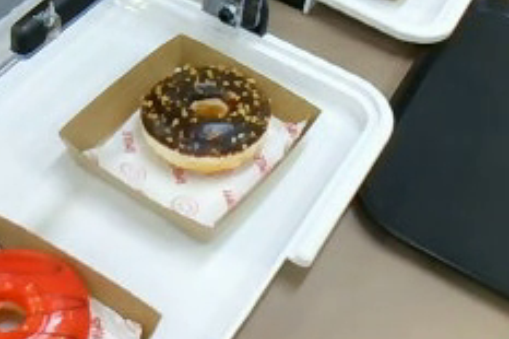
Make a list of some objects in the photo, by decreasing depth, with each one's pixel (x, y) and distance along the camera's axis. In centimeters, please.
chocolate donut: [199, 119]; 55.8 cm
brown cardboard box: [95, 123]; 54.8 cm

